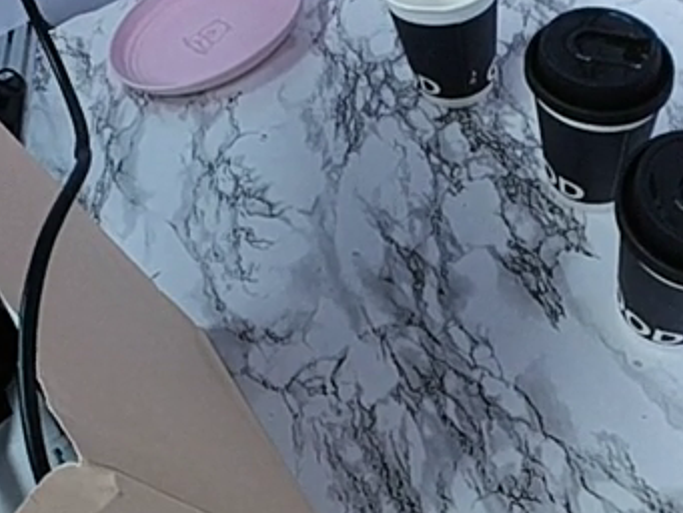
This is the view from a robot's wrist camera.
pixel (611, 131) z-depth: 14.4 inches
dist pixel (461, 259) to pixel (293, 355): 5.0 inches
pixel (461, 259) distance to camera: 17.8 inches
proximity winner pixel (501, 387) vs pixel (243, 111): Pixel (501, 387)
